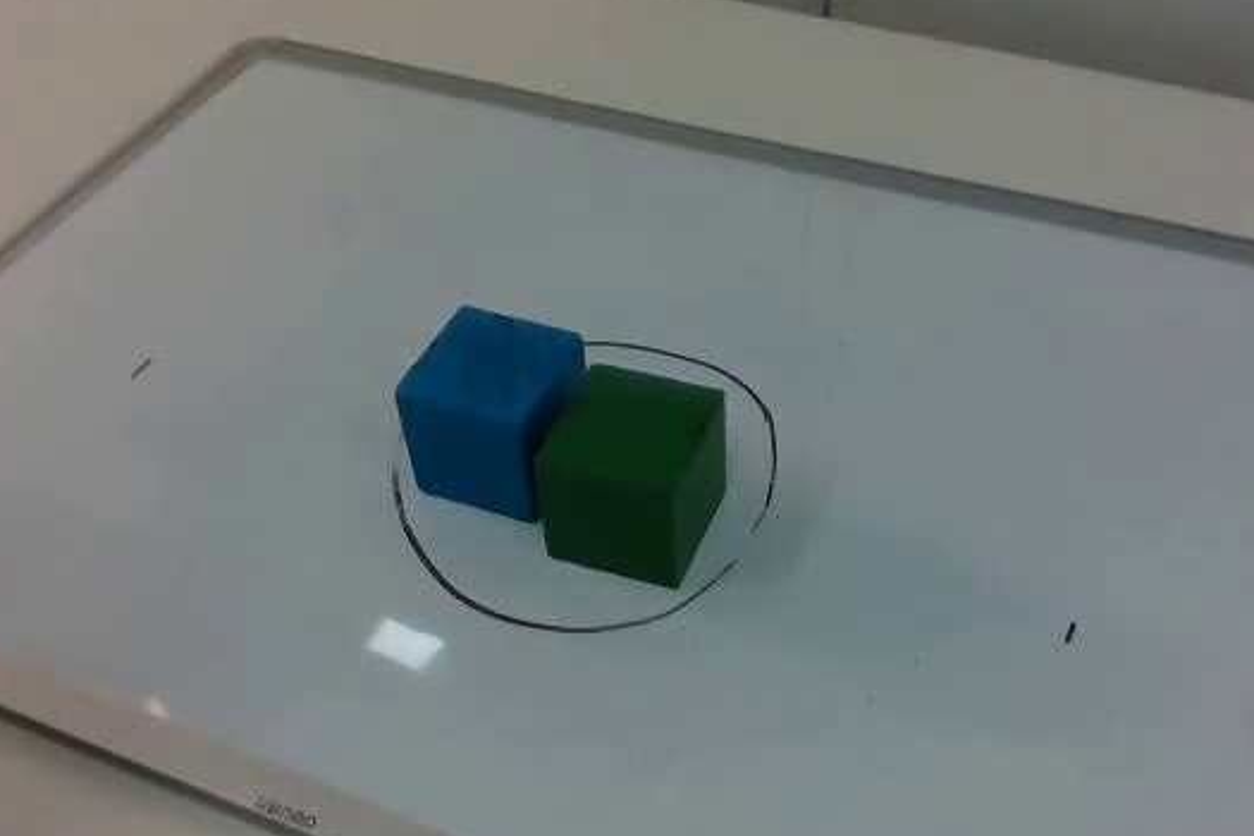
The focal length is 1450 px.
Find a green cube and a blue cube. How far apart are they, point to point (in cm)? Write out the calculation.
Green cube: at (631, 466), depth: about 46.7 cm
Blue cube: at (481, 400), depth: about 49.1 cm
Offset in the image plane: about 5.6 cm
Depth offset = 49.1 - 46.7 = 2.4 cm
Total distance = sqrt(offset in the image plane^2 + depth offset^2) = sqrt(5.6^2 + 2.4^2) = 6.1 cm
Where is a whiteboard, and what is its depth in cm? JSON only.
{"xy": [997, 717], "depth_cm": 45.6}
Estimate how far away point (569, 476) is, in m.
0.470
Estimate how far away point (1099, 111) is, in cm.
68.2
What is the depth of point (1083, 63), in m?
0.752
